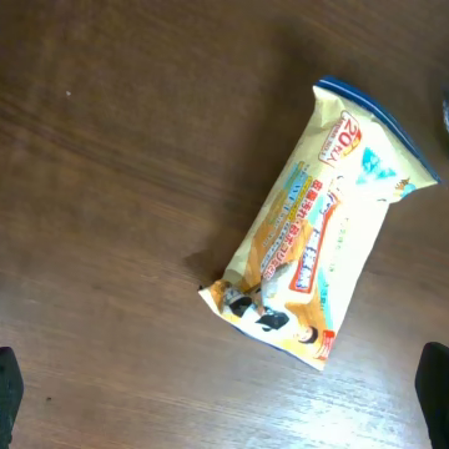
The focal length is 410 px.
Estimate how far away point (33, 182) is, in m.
0.309
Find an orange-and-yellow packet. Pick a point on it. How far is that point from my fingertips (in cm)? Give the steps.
Where the fingertips would meet: pixel (218, 368), depth ≈ 9.5 cm
Orange-and-yellow packet: pixel (354, 167), depth ≈ 30.6 cm
Forward = object depth - fingertip depth = 30.6 - 9.5 = 21.1 cm
Right of the fingertips ≈ 10.1 cm
Down from the fingertips ≈ -7.7 cm
Straight-line distance = √(forward² + right² + down²) = √(21.1² + 10.1² + (-7.7)²) = 24.6 cm
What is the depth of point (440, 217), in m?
0.372
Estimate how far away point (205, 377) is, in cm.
35.8
